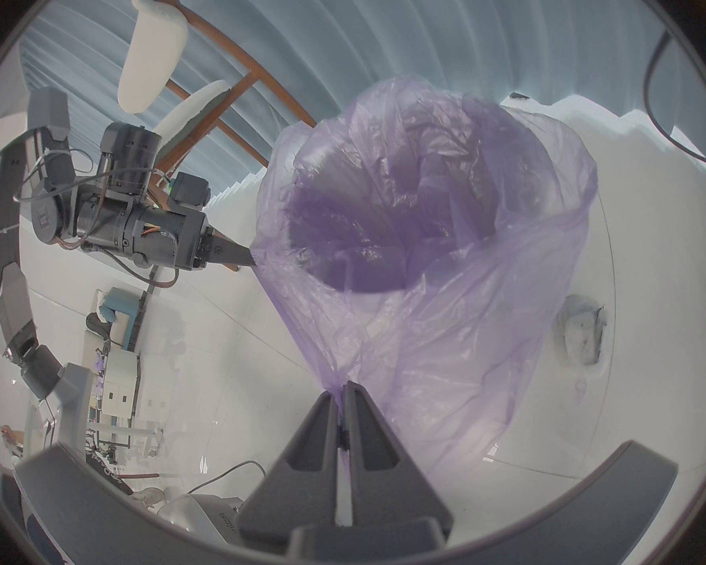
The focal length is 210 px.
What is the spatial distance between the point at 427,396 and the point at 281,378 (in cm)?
32.4

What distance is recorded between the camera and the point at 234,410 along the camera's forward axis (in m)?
0.47

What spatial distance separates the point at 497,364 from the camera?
0.22 meters

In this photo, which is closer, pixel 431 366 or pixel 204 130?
pixel 431 366

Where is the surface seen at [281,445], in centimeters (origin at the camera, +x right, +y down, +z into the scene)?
(-15.2, 35.1, 35.7)

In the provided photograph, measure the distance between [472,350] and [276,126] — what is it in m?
0.99

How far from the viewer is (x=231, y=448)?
16.73 inches

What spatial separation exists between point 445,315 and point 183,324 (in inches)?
49.06

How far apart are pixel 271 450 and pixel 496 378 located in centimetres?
46.7

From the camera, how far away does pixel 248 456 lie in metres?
0.39

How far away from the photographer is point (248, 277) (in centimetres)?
68.0

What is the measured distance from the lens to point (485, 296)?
249mm

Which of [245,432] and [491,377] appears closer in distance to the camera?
[491,377]

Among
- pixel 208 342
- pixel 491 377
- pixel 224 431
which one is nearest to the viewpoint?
pixel 491 377

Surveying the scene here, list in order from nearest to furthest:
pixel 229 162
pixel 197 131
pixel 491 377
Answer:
pixel 491 377 → pixel 197 131 → pixel 229 162

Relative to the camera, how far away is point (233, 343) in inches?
22.92

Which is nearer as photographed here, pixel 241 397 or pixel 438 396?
pixel 438 396

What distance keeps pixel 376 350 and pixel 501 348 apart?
0.560 ft

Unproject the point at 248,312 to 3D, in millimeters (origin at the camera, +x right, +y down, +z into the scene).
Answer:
(-324, 91, 594)

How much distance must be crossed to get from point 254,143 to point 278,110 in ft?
0.70

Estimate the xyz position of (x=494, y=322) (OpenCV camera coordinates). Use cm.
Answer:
(18.9, 5.2, 24.0)

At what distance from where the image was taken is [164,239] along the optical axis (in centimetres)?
14.7

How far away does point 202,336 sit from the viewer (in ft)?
2.39
